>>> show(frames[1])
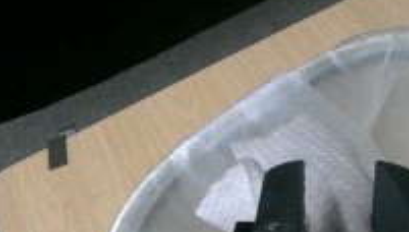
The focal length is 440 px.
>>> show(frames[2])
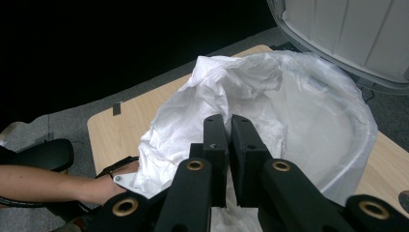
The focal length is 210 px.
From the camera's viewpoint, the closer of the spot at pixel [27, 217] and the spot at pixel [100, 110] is the spot at pixel [27, 217].
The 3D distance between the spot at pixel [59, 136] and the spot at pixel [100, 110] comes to 0.31 m.
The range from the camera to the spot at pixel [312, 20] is 0.22 m.
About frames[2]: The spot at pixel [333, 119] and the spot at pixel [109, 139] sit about 0.48 m from each other.
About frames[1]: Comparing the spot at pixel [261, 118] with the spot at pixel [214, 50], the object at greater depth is the spot at pixel [214, 50].
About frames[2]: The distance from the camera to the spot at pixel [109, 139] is 0.53 m.
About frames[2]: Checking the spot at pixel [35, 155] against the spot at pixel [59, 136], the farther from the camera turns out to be the spot at pixel [59, 136].
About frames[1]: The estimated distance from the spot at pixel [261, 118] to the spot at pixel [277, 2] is 1.29 m.
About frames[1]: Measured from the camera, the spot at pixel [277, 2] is 1.42 m away.
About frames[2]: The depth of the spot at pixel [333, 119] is 0.25 m.
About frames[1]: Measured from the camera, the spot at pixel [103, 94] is 1.41 m away.
